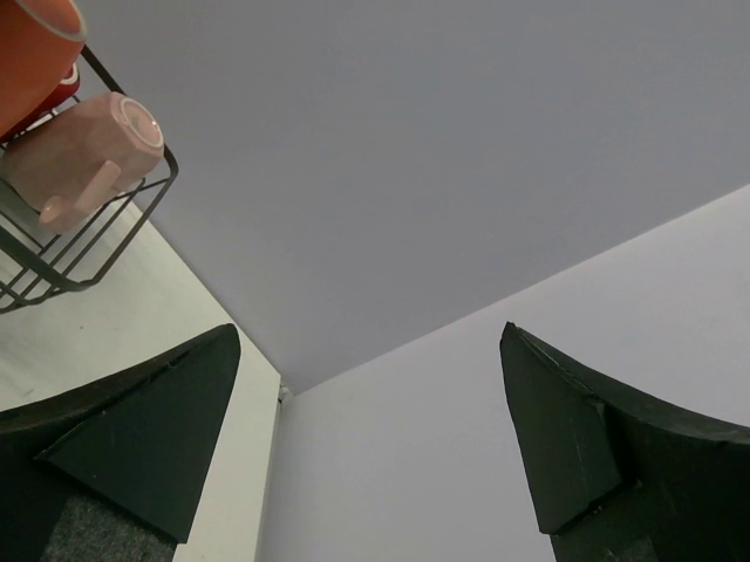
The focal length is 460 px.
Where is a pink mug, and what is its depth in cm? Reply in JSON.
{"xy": [84, 157], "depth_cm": 37.7}
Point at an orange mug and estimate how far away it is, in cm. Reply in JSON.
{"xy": [42, 32], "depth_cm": 27.9}
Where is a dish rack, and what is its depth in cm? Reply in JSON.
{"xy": [45, 264], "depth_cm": 26.8}
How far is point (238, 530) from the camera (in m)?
0.487
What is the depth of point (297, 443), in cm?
67.6
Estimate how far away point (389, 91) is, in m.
0.538
